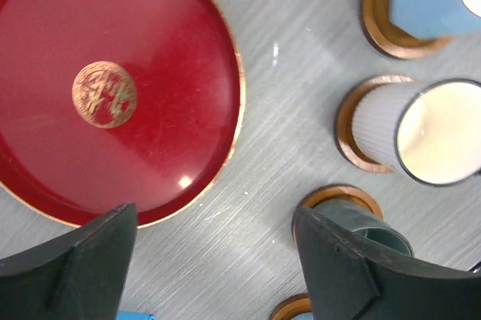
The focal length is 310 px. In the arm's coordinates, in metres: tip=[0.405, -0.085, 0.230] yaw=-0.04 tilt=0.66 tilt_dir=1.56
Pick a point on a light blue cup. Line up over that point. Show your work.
Light blue cup: pixel (430, 19)
Going straight down, the gripper lands at: (220, 150)
Gap right in the picture ~ 0.175 m
Gap up in the picture ~ 0.121 m
Picture right, in the arm's axes = (cos(yaw), sin(yaw)) = (cos(-0.04), sin(-0.04)) = (0.999, -0.040)
Picture up, in the arm's axes = (-sin(yaw), cos(yaw)) = (0.040, 0.999)
Move = gap right * picture right + gap up * picture up = 0.175 * (0.999, -0.040) + 0.121 * (0.040, 0.999) = (0.180, 0.114) m
Goal = tip + move = (0.405, -0.085) + (0.180, 0.114) = (0.585, 0.029) m
Length of the move = sqrt(0.180**2 + 0.114**2) = 0.213 m
Lined up already (within 0.02 m)? 0.213 >= 0.02, so no
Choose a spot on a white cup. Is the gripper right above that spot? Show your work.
White cup: pixel (427, 126)
Going straight down, the gripper lands at: (220, 150)
Gap right in the picture ~ 0.178 m
Gap up in the picture ~ 0.033 m
Picture right, in the arm's axes = (cos(yaw), sin(yaw)) = (cos(-0.04), sin(-0.04)) = (0.999, -0.040)
Picture up, in the arm's axes = (-sin(yaw), cos(yaw)) = (0.040, 0.999)
Move = gap right * picture right + gap up * picture up = 0.178 * (0.999, -0.040) + 0.033 * (0.040, 0.999) = (0.179, 0.026) m
Goal = tip + move = (0.405, -0.085) + (0.179, 0.026) = (0.584, -0.059) m
Length of the move = sqrt(0.179**2 + 0.026**2) = 0.181 m
Lined up (within 0.02 m)? 0.181 >= 0.02, so no
